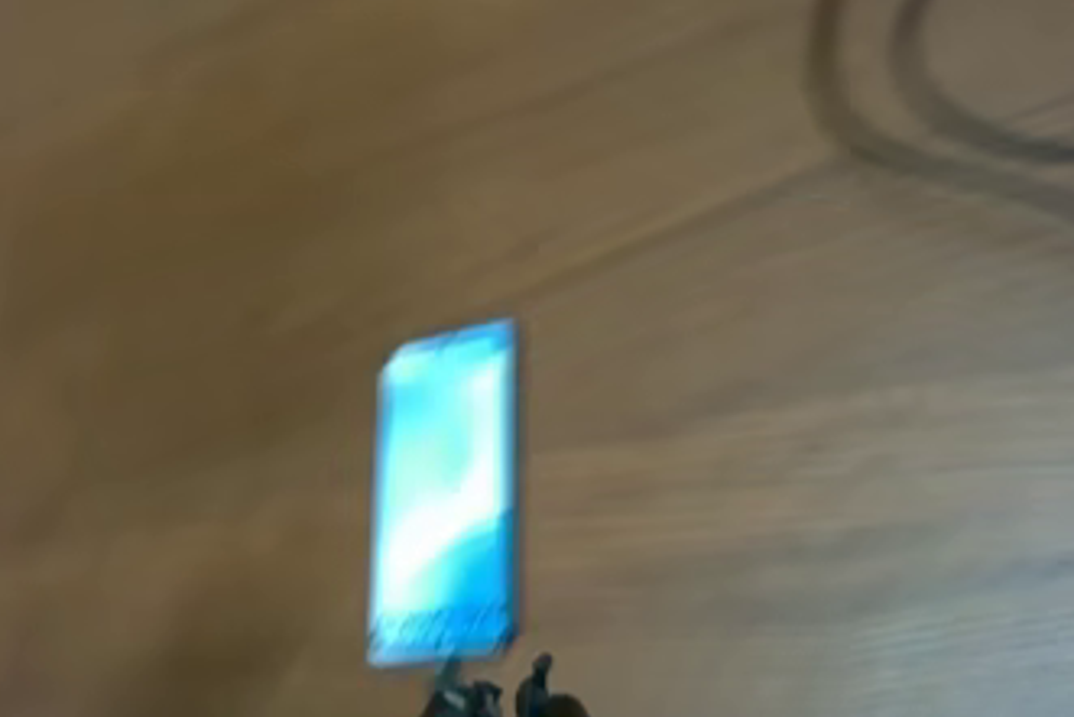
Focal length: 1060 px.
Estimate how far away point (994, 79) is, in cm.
45.8
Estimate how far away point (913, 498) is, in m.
0.41
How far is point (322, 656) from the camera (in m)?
0.51
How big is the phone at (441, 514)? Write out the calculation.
Actual size ≈ 16.3 cm
Edges: (441, 335), (441, 660)
Size in the image = 660 - 335 = 325 px
